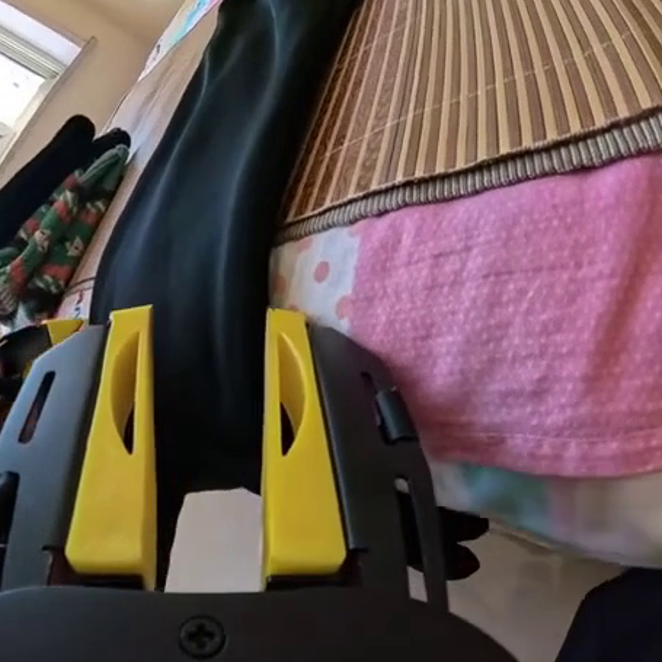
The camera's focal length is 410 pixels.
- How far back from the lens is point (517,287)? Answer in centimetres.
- Depth: 11.4 centimetres.
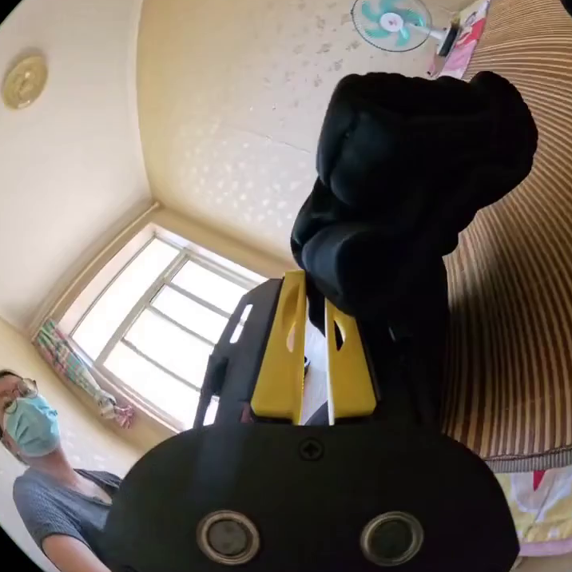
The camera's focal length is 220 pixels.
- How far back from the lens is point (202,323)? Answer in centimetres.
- Depth: 237.0 centimetres.
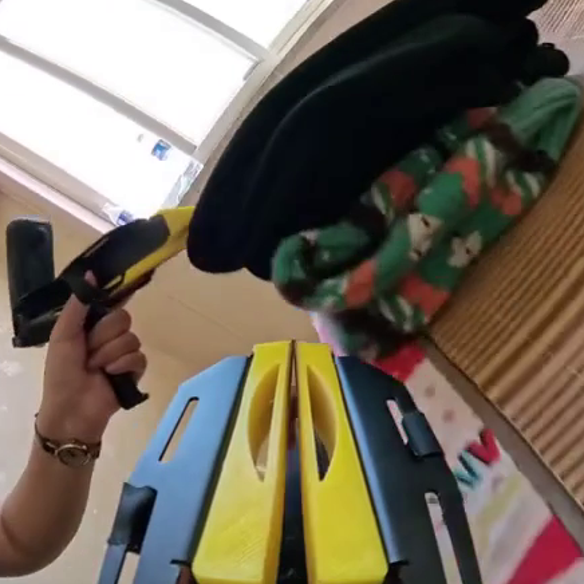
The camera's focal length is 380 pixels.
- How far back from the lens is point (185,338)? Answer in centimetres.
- Depth: 158.0 centimetres.
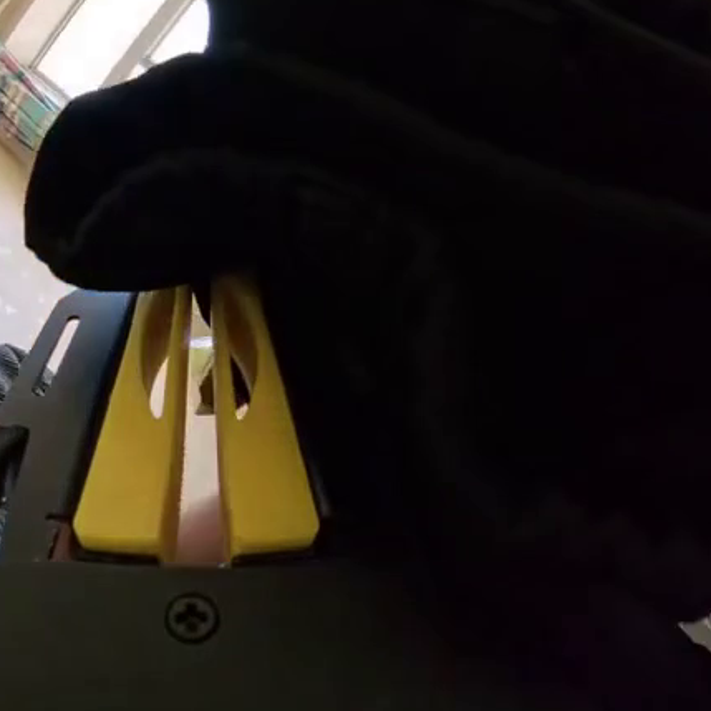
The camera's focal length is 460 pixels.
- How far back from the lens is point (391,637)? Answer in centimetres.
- Depth: 5.4 centimetres.
